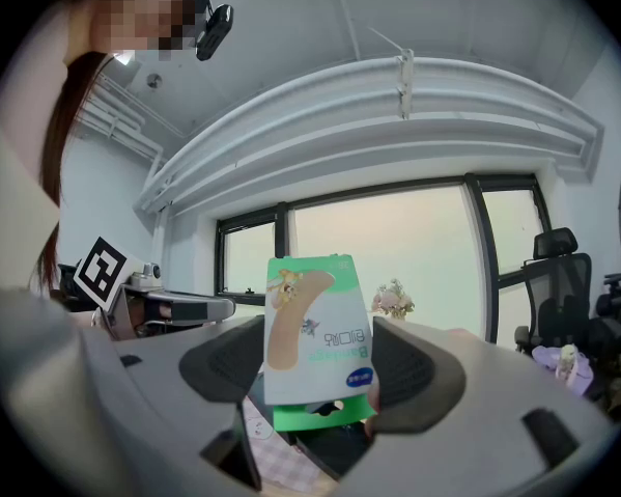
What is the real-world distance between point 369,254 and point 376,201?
458mm

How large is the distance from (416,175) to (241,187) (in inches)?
60.10

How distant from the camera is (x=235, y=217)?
5.576ft

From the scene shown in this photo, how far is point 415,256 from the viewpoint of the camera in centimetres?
106.6

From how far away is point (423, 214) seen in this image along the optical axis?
1.071 metres

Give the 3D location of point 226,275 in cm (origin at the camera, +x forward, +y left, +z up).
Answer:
(172.6, 99.1, -32.3)

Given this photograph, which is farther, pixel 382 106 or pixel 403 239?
pixel 403 239

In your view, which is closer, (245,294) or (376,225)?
(376,225)

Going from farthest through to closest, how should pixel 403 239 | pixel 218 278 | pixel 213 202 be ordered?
pixel 218 278
pixel 213 202
pixel 403 239

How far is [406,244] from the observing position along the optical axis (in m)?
1.100

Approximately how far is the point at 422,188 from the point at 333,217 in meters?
0.815

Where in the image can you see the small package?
(317, 338)

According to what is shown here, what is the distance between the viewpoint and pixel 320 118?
76.4 cm

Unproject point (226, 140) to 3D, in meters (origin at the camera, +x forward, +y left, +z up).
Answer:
(0.857, 0.577, 0.720)

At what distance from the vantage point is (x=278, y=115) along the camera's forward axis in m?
0.740

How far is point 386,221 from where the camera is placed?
1181 millimetres

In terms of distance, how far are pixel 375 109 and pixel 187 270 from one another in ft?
7.279

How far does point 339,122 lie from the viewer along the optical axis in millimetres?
795
